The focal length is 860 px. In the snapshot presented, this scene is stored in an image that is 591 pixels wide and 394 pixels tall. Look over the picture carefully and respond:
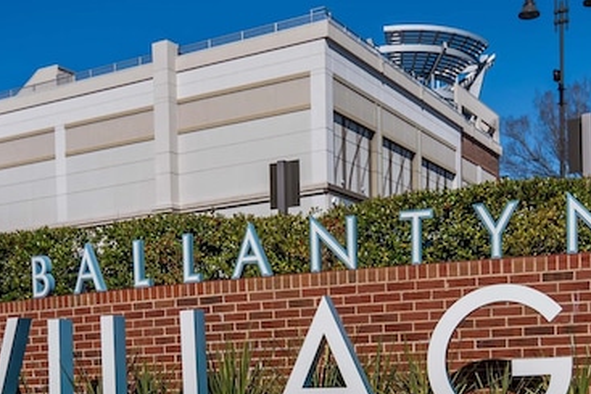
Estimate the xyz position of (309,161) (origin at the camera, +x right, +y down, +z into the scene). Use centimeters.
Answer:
(49, -116, 2837)

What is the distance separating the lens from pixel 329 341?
259 inches

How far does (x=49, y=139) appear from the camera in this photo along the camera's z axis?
1417 inches

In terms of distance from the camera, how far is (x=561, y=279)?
6820 millimetres

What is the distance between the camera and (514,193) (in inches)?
319

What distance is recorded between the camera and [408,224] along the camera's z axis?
8188 millimetres

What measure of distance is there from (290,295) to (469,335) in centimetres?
169

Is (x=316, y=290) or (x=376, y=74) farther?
(x=376, y=74)

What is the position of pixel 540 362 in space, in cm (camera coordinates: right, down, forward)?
(175, 119, 600)

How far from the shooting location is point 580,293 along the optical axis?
6756mm

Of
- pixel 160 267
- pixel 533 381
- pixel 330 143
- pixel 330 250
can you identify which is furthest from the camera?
pixel 330 143

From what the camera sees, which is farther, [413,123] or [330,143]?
[413,123]

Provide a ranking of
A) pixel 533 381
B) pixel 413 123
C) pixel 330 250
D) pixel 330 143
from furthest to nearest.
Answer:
pixel 413 123, pixel 330 143, pixel 330 250, pixel 533 381

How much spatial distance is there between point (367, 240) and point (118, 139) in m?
26.1

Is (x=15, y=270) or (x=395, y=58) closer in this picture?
(x=15, y=270)

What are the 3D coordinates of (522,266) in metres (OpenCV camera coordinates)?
(1.87, 0.57, 6.95)

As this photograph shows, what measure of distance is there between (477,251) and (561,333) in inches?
58.2

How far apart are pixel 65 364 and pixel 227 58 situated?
926 inches

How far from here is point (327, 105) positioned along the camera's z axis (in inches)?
1111

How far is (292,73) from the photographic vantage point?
1134 inches

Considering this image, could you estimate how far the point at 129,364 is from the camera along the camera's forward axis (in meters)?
8.44

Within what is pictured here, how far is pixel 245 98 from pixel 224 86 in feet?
3.45

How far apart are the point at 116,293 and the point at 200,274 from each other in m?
0.87
